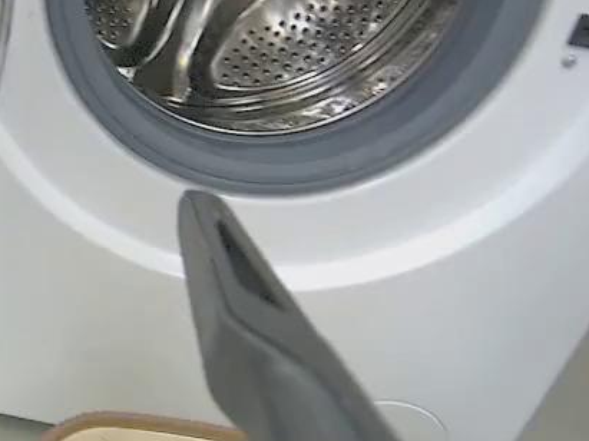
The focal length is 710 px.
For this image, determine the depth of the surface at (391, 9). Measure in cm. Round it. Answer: Around 87 cm.
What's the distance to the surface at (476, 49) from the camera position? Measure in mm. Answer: Around 544 mm.
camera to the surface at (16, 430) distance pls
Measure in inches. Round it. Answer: Around 26 in.
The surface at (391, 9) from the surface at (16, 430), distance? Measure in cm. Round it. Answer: Around 63 cm.
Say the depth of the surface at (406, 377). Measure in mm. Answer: Around 666 mm.
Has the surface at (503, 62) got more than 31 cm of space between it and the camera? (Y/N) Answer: Y.
